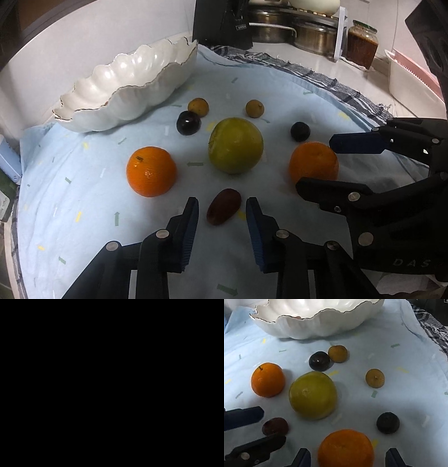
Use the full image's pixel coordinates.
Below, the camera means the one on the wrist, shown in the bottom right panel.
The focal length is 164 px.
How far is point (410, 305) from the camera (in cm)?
33.1
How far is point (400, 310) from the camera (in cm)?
32.5
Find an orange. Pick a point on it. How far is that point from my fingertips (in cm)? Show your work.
Where the fingertips would meet: at (349, 452), depth: about 12.9 cm
Orange: at (345, 456), depth: about 11.0 cm
Forward = object depth - fingertip depth = 11.0 - 12.9 = -1.9 cm
Right of the fingertips: about -0.3 cm
Down from the fingertips: about -0.3 cm
Distance = sqrt(forward^2 + right^2 + down^2) = sqrt((-1.9)^2 + (-0.3)^2 + (-0.3)^2) = 1.9 cm
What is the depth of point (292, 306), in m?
0.350
